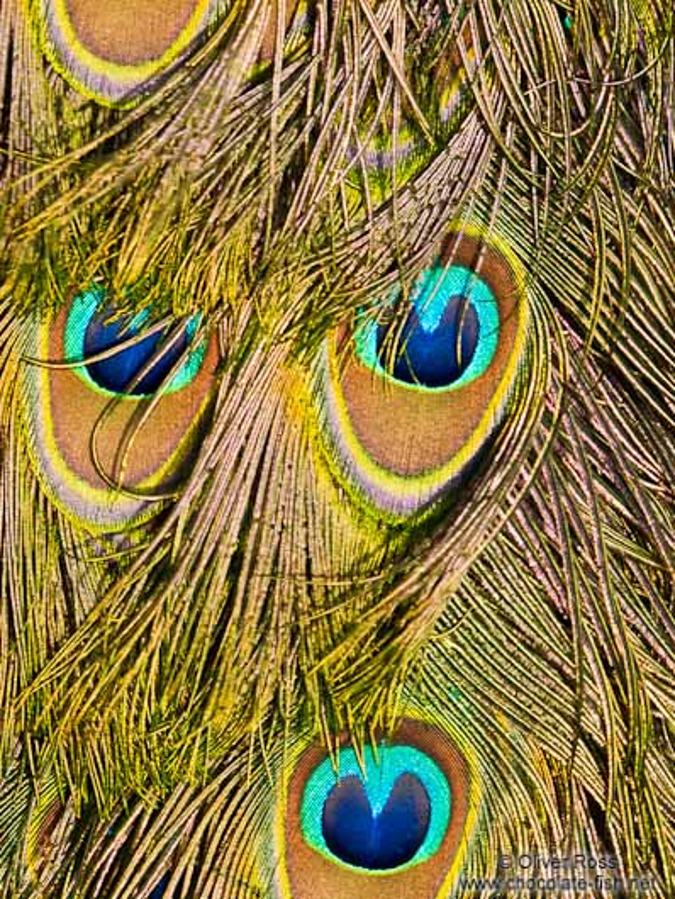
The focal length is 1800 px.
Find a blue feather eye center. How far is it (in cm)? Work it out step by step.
Position in the image: (377, 808)
Opposite edges: (301, 816), (450, 801)
Span in pixels = √((450 − 301)² + (816 − 801)²) = 150 px
True span ≈ 2.2 cm
Depth = focal length × true span / span in pixels = 1800 × 2.2 / 150 = 26.4 cm
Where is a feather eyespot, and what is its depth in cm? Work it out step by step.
Position in the image: (426, 377)
Opposite edges: (362, 492), (497, 245)
Span in pixels = √((497 − 362)² + (492 − 245)²) = 281 px
True span ≈ 4.1 cm
Depth = focal length × true span / span in pixels = 1800 × 4.1 / 281 = 26.3 cm
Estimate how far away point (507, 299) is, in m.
0.263
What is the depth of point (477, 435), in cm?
26.1
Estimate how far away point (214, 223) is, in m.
0.247
